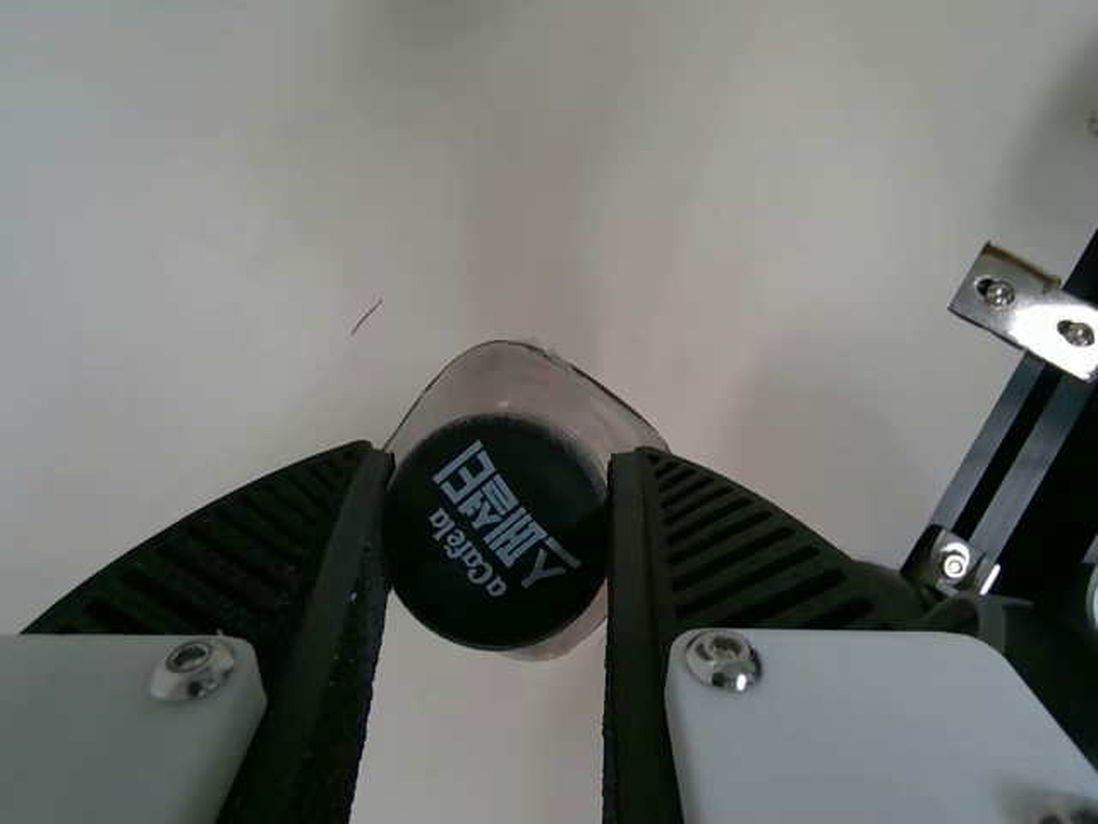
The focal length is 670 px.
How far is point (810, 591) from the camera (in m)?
0.085
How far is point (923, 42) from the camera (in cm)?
32.5
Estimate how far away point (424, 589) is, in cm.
11.6
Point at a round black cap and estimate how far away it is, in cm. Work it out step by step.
Pixel: (493, 505)
Edges: (495, 414), (495, 648)
Apparent size = 648 − 414 = 234 px
True size ≈ 4.1 cm
Depth = focal length × true size ÷ apparent size = 670 × 4.1 ÷ 234 = 11.7 cm
